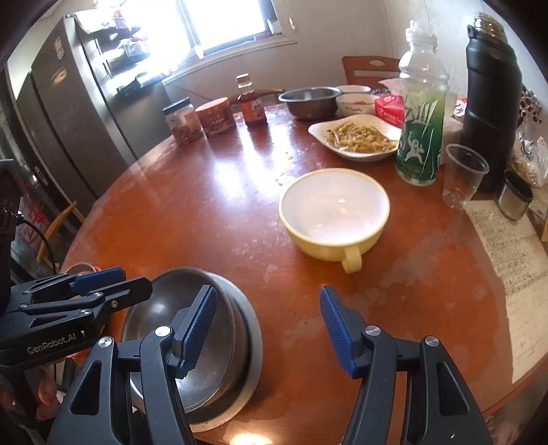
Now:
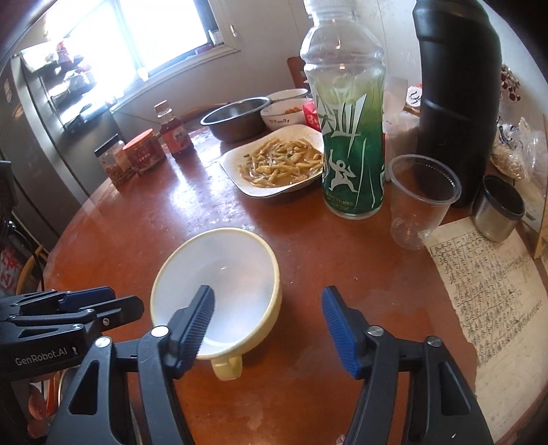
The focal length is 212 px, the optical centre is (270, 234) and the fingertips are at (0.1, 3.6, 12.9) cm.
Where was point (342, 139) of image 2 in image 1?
[419, 126]
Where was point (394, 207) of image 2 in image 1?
[446, 180]
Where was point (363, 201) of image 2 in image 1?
[426, 171]
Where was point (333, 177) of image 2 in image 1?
[408, 151]
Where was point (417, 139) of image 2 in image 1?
[460, 139]
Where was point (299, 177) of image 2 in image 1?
[376, 152]
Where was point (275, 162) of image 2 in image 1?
[354, 138]
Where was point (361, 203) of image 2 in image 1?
[425, 172]
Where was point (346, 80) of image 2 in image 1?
[420, 89]
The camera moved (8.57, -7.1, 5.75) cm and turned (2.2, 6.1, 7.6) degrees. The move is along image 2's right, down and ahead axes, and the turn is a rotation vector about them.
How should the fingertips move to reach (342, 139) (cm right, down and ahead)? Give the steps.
Same point in image 1: (419, 126)
Lens distortion: too large to triangulate
Estimated depth ≈ 15.4 cm
Right of the camera ≈ 5.9 cm
Down from the camera ≈ -7.7 cm
Offset = (right, down, depth) - fingertips = (5.9, -7.7, 15.4) - (0.1, 3.6, 12.9) = (5.8, -11.3, 2.5) cm
Between the fingers? no
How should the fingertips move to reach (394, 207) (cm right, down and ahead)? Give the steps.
Same point in image 1: (446, 180)
Lens distortion: too large to triangulate
Estimated depth ≈ 16.5 cm
Right of the camera ≈ 11.0 cm
Down from the camera ≈ -2.4 cm
Offset = (right, down, depth) - fingertips = (11.0, -2.4, 16.5) - (0.1, 3.6, 12.9) = (10.9, -6.0, 3.6) cm
Between the fingers? no
